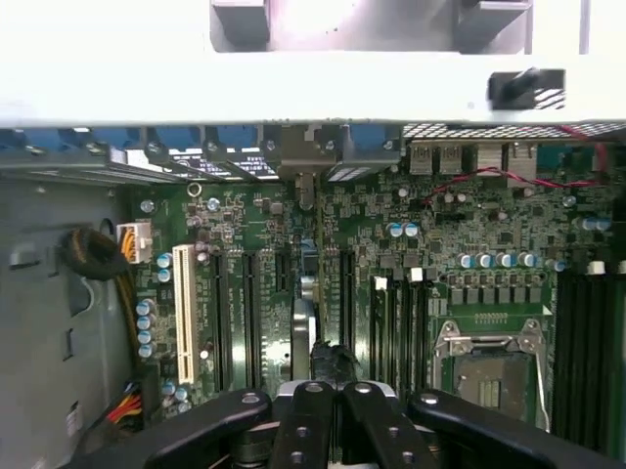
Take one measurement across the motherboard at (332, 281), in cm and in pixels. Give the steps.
Actual size ≈ 27.4 cm
Edge pixels: (135, 275), (556, 288)
Size in the image = √((556 - 135)² + (288 - 275)²) = 421 px
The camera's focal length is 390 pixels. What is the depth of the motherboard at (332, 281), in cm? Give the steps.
Distance = focal length × actual size / size in the image = 390 × 27.4 / 421 = 25.4 cm
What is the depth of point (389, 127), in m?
0.132
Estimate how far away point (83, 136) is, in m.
0.130
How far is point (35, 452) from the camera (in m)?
0.165
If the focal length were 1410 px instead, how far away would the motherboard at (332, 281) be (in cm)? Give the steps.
Distance = focal length × actual size / size in the image = 1410 × 27.4 / 421 = 91.8 cm
